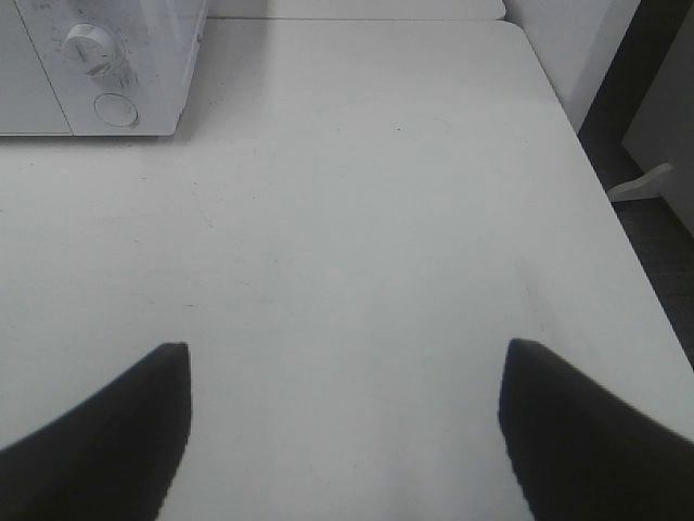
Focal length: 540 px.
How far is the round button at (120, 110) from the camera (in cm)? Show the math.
True span ≈ 3.6 cm
Opposite edges: (94, 110), (136, 110)
Span in pixels = 136 - 94 = 42 px
Distance = focal length · true span / span in pixels = 540 · 3.6 / 42 = 46.3 cm
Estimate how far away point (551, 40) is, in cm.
62.0
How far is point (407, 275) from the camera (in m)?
0.436
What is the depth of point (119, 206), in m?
0.474
